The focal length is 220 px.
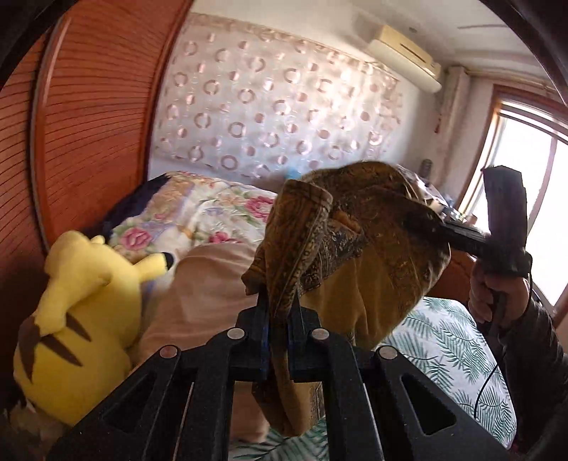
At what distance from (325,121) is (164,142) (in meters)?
1.458

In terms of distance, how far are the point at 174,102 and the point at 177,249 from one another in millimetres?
1581

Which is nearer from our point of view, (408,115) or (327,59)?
(327,59)

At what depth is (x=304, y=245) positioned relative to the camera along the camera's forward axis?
0.091m

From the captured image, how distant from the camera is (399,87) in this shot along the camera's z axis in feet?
4.923

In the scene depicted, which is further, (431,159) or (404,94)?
(431,159)

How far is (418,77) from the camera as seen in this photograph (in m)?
1.318

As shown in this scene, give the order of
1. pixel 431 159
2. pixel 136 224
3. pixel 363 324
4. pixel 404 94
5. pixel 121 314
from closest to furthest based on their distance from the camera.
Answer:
pixel 363 324 → pixel 121 314 → pixel 136 224 → pixel 404 94 → pixel 431 159

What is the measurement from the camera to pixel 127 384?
4.5 centimetres

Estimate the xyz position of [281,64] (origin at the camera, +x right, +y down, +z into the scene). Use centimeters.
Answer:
(3.1, -143.8, 139.4)

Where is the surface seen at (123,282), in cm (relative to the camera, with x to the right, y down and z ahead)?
(-28.6, 8.2, 32.5)

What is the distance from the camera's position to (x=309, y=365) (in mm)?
66

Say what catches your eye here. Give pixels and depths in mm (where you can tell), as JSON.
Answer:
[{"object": "yellow plush toy", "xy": [82, 305]}, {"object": "beige pillow", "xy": [206, 291]}, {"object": "palm-leaf sheet", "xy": [447, 340], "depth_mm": 300}, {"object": "golden-brown patterned cloth", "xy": [373, 255]}]

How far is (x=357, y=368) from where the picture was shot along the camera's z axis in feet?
0.185

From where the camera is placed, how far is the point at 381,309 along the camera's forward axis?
142 mm

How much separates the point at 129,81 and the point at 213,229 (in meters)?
0.698

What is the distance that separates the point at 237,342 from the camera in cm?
7.2

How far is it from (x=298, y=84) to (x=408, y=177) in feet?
4.228
